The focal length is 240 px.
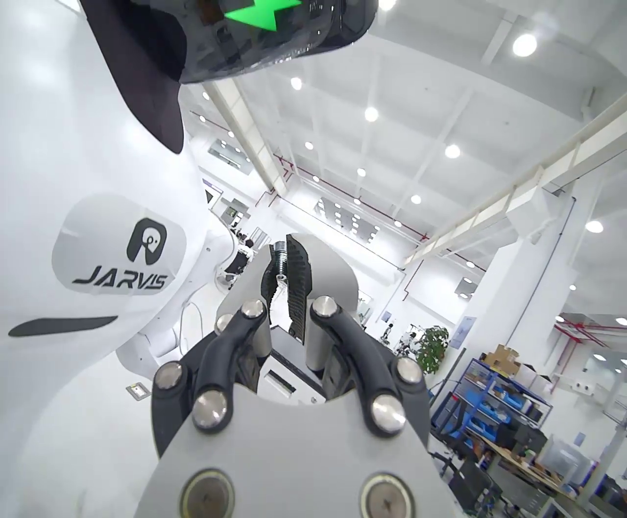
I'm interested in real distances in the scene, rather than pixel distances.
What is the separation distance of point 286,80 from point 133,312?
6.559m

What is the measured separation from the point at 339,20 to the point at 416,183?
6676mm

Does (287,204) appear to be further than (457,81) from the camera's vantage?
Yes

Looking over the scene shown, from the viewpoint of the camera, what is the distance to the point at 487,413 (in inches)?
155.69

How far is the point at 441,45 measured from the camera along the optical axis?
336.7cm

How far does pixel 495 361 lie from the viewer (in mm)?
4141

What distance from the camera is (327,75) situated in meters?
4.715

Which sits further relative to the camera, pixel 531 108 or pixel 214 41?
pixel 531 108

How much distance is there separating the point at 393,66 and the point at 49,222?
17.036 feet

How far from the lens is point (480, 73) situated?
127.68 inches

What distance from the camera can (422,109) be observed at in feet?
13.981

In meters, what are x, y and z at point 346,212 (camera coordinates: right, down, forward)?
(1.582, -1.327, 8.345)

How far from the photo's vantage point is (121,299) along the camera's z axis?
0.160m

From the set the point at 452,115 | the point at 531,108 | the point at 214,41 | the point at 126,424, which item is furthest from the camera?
the point at 452,115

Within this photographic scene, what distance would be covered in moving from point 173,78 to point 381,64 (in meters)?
5.084

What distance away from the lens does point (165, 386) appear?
0.067 metres

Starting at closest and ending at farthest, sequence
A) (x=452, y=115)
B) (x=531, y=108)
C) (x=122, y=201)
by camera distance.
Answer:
(x=122, y=201)
(x=531, y=108)
(x=452, y=115)

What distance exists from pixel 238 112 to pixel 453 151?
17.834 feet

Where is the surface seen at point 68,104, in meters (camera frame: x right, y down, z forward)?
(-0.121, -0.076, 0.116)

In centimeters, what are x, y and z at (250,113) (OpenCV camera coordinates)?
(-151.0, -407.0, 697.4)

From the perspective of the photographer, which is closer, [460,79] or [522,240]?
[460,79]

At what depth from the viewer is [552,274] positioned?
12.454 ft

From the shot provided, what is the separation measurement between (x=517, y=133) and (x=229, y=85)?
6.291m
